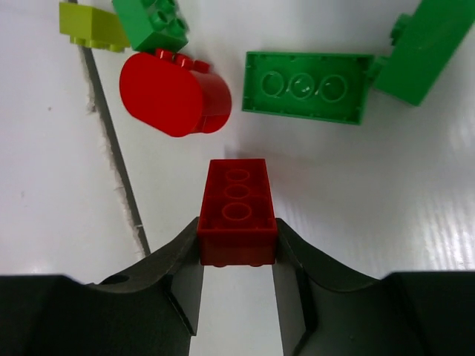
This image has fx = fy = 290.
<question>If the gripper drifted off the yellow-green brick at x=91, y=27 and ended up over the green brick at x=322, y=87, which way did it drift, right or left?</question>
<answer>right</answer>
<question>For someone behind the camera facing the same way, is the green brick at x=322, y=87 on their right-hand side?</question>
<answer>yes</answer>
